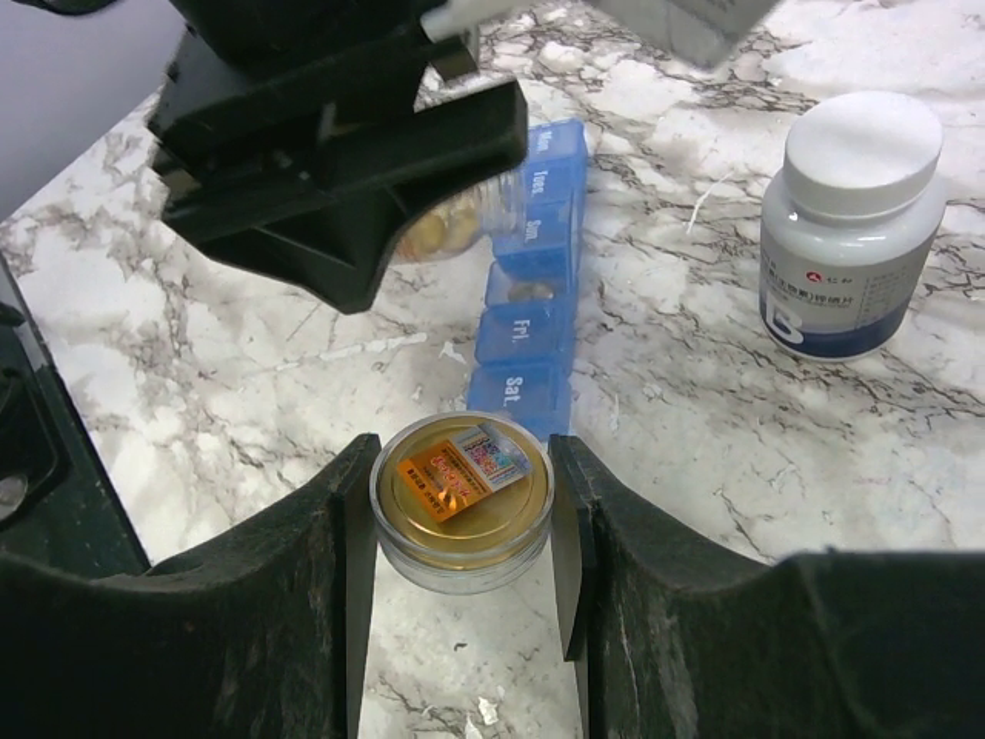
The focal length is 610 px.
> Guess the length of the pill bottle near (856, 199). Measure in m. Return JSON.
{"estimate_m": 0.090}
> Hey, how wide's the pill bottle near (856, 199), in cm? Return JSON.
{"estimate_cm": 4.9}
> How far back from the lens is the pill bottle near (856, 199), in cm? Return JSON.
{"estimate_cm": 16.4}
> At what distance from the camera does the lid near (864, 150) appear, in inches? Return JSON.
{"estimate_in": 6.5}
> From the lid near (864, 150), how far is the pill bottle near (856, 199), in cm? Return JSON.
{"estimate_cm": 1.4}
